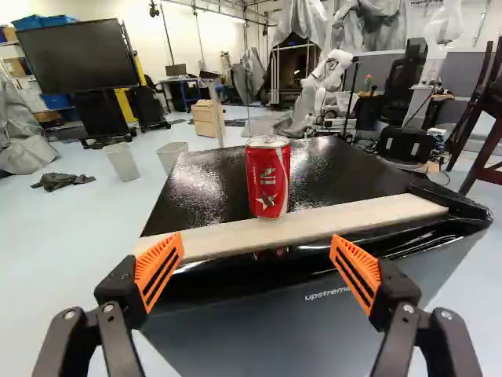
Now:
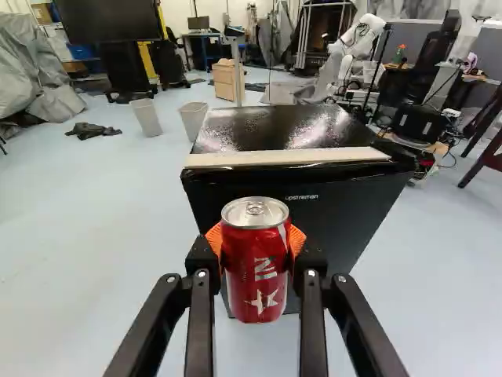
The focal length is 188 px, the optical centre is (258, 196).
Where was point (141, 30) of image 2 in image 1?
[118, 78]
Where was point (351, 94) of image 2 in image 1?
[330, 123]
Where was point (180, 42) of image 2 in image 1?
[158, 87]
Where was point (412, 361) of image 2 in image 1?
out of view
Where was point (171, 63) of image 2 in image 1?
[150, 107]
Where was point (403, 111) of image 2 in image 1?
[388, 135]
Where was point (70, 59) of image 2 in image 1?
[44, 109]
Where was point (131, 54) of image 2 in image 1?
[108, 101]
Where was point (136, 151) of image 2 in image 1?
[110, 198]
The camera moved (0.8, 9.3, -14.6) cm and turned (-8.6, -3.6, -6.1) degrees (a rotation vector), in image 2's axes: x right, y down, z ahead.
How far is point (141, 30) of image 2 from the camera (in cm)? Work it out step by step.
Match in image 1: (118, 78)
Lens distortion: too large to triangulate
Estimated depth ≈ 280.4 cm
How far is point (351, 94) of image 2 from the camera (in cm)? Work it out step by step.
Match in image 1: (330, 123)
Lens distortion: small
Without the rotation = (330, 123) rotated by (8.6, 3.6, 6.1) degrees = (360, 95)
Disparity in x = 360 - 351 = 9 px, too small to triangulate
Estimated depth ≈ 211.0 cm
